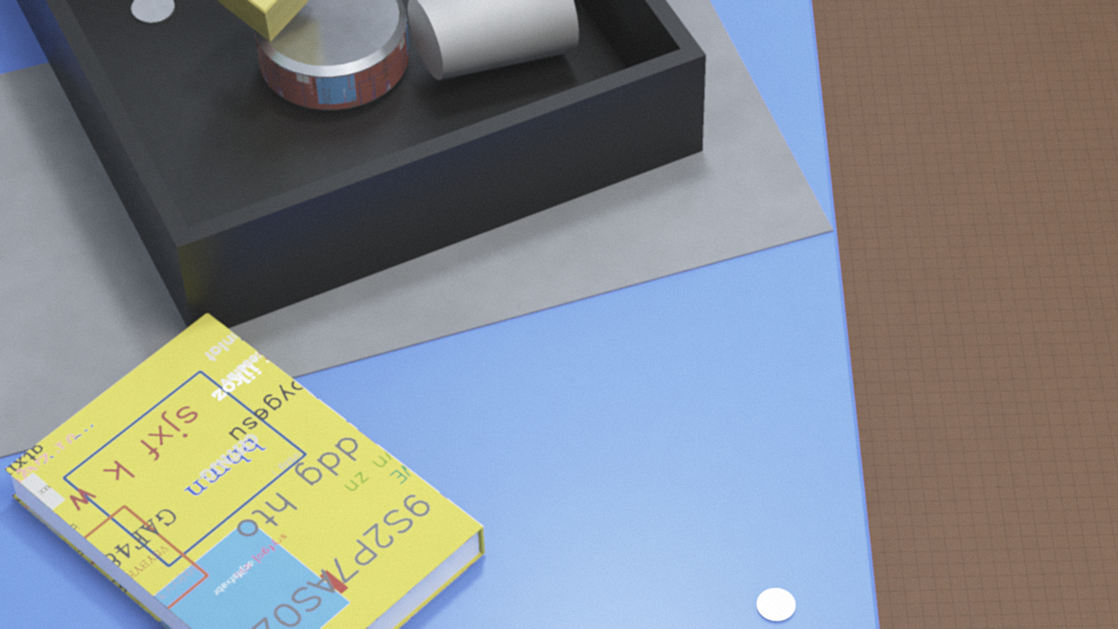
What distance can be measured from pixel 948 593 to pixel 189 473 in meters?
0.98

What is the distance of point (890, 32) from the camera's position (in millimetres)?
2623

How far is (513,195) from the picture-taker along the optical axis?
150.5cm

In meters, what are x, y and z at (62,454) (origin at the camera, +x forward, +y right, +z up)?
(1.397, -0.246, -0.070)

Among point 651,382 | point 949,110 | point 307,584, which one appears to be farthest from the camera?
point 949,110

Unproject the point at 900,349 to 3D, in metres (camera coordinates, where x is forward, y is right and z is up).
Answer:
(2.384, 0.289, -0.029)

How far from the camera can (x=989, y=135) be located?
2538mm

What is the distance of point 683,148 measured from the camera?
154.3cm

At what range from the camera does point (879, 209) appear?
8.150 ft

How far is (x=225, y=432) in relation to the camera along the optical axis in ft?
4.61

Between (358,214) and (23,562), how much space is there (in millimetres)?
247

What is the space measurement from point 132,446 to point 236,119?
0.24 metres

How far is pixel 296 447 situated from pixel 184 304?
0.11 m

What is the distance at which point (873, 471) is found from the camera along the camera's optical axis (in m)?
2.30

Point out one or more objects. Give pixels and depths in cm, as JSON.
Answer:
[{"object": "coin", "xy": [776, 605], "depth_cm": 136.1}, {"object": "cup", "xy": [490, 32], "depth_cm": 154.2}]

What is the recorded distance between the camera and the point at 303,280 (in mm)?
1477

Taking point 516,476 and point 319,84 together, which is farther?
point 319,84

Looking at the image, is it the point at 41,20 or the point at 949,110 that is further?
the point at 949,110
